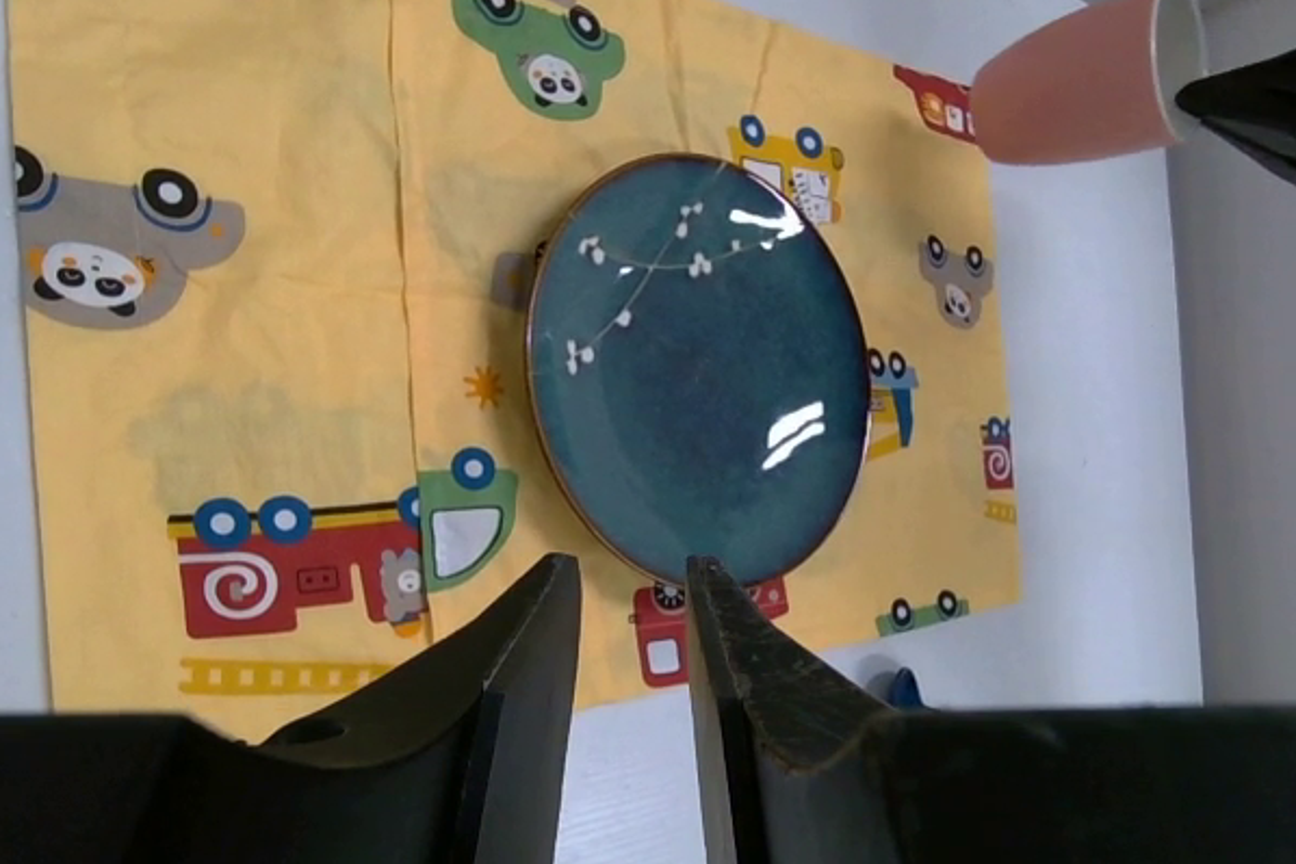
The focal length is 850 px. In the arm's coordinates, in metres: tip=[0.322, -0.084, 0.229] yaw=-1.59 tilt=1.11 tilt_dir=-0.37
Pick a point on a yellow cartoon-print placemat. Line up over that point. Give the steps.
Yellow cartoon-print placemat: at (300, 161)
Where the gripper would land: (325, 573)
Gap right in the picture ≈ -0.018 m
Gap up in the picture ≈ 0.160 m
Picture right, in the arm's axes = (cos(yaw), sin(yaw)) = (cos(-1.59), sin(-1.59)) = (-0.019, -1.000)
Picture up, in the arm's axes = (-sin(yaw), cos(yaw)) = (1.000, -0.019)
Move = gap right × picture right + gap up × picture up = -0.018 × (-0.019, -1.000) + 0.160 × (1.000, -0.019) = (0.160, 0.015) m
Goal = tip + move = (0.322, -0.084) + (0.160, 0.015) = (0.482, -0.069) m
Distance to move = √(0.160² + 0.015²) = 0.161 m
Lined up already (within 0.02 m)? 0.161 ≥ 0.02, so no
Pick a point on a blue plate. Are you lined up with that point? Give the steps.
Blue plate: at (701, 377)
Where the gripper would land: (325, 573)
Gap right in the picture ≈ 0.177 m
Gap up in the picture ≈ 0.098 m
Picture right, in the arm's axes = (cos(yaw), sin(yaw)) = (cos(-1.59), sin(-1.59)) = (-0.019, -1.000)
Picture up, in the arm's axes = (-sin(yaw), cos(yaw)) = (1.000, -0.019)
Move = gap right × picture right + gap up × picture up = 0.177 × (-0.019, -1.000) + 0.098 × (1.000, -0.019) = (0.095, -0.179) m
Goal = tip + move = (0.322, -0.084) + (0.095, -0.179) = (0.417, -0.263) m
Distance to move = √(0.095² + (-0.179)²) = 0.203 m
Lined up (within 0.02 m)? 0.203 ≥ 0.02, so no
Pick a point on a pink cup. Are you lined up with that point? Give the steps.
Pink cup: at (1084, 87)
Where the gripper would land: (325, 573)
Gap right in the picture ≈ 0.350 m
Gap up in the picture ≈ 0.257 m
Picture right, in the arm's axes = (cos(yaw), sin(yaw)) = (cos(-1.59), sin(-1.59)) = (-0.019, -1.000)
Picture up, in the arm's axes = (-sin(yaw), cos(yaw)) = (1.000, -0.019)
Move = gap right × picture right + gap up × picture up = 0.350 × (-0.019, -1.000) + 0.257 × (1.000, -0.019) = (0.250, -0.355) m
Goal = tip + move = (0.322, -0.084) + (0.250, -0.355) = (0.572, -0.439) m
Distance to move = √(0.250² + (-0.355)²) = 0.434 m
Lined up (within 0.02 m)? 0.434 ≥ 0.02, so no
